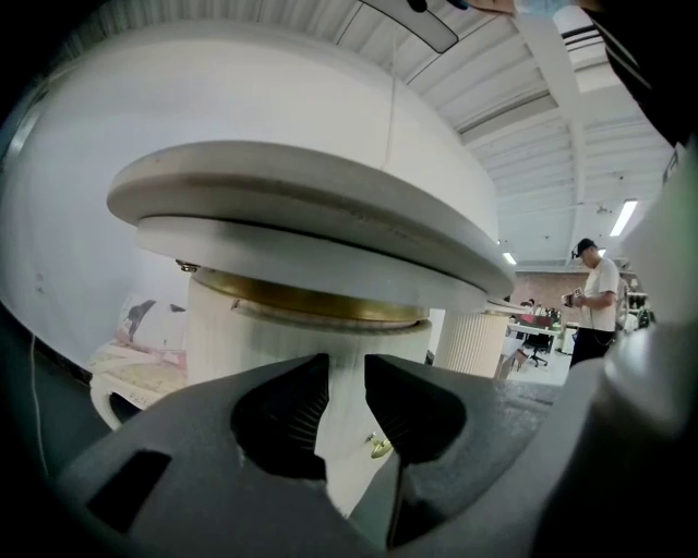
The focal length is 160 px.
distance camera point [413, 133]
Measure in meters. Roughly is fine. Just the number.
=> 0.93
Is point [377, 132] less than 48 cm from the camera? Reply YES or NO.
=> NO
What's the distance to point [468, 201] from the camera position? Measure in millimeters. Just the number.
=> 1282
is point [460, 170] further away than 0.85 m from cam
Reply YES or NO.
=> YES
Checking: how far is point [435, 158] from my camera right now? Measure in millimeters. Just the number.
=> 1035
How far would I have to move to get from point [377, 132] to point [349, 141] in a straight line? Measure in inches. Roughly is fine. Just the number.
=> 10
